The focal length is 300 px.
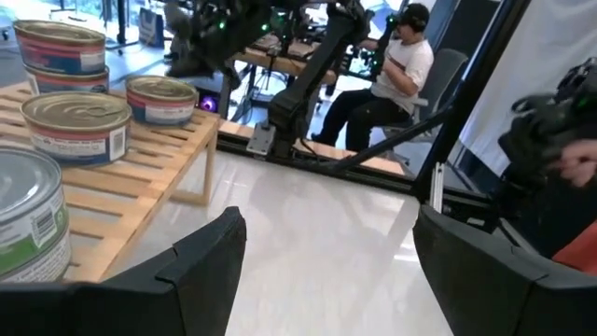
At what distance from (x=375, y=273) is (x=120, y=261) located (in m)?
0.389

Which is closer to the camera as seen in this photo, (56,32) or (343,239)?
(56,32)

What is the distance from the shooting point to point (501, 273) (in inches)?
2.54

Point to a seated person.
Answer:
(396, 64)

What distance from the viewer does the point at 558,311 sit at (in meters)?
0.052

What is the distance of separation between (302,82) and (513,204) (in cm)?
60.9

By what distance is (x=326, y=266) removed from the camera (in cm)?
48.8

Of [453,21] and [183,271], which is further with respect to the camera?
[453,21]

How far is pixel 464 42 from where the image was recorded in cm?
311.0

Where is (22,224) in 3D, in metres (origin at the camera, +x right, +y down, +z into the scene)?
(-0.138, 0.026, 0.148)

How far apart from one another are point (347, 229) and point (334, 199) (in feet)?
0.315

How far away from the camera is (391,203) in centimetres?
70.4

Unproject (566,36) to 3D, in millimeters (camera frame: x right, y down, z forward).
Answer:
(1810, -916, 2040)

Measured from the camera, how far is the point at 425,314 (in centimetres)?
45.1

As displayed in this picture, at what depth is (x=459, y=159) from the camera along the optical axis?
296.8 centimetres

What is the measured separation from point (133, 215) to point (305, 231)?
33.9 cm

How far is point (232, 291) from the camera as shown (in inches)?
3.62

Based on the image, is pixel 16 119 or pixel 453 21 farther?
pixel 453 21
